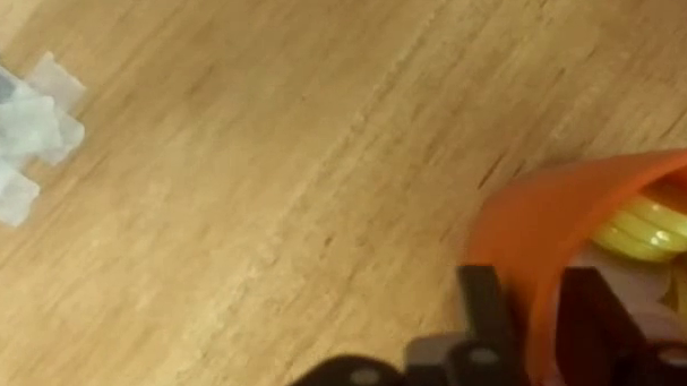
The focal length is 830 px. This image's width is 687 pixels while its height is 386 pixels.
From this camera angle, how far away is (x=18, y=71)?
0.682 ft

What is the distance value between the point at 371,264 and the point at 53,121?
0.292 ft

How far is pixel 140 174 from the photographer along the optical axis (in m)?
0.215

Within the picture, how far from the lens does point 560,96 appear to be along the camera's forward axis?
0.225 meters

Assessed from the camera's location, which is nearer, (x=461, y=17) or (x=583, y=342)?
(x=583, y=342)

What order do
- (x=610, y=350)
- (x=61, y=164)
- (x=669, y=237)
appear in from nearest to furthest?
(x=610, y=350), (x=669, y=237), (x=61, y=164)

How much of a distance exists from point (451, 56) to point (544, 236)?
0.082 meters

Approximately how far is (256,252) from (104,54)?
0.063 meters

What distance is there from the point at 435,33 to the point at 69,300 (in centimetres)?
11.8

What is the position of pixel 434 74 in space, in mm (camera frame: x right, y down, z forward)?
(24, -31, 220)

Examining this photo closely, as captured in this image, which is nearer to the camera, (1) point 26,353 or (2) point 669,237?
(2) point 669,237

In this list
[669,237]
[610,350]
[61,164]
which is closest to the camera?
[610,350]

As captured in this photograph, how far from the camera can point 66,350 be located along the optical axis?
218mm

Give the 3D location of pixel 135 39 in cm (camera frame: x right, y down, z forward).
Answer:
(-5.2, -3.8, 21.0)

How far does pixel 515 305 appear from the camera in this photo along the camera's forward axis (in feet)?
0.495

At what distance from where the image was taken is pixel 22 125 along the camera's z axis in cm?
20.9

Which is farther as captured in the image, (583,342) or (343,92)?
(343,92)

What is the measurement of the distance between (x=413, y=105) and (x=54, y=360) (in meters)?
0.115

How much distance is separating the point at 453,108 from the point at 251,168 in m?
0.056

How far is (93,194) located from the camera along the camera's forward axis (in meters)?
0.214

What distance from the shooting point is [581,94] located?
226 millimetres

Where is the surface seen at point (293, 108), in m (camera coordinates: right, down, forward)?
(-0.013, -0.022, 0.217)

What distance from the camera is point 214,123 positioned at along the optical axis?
8.48 inches
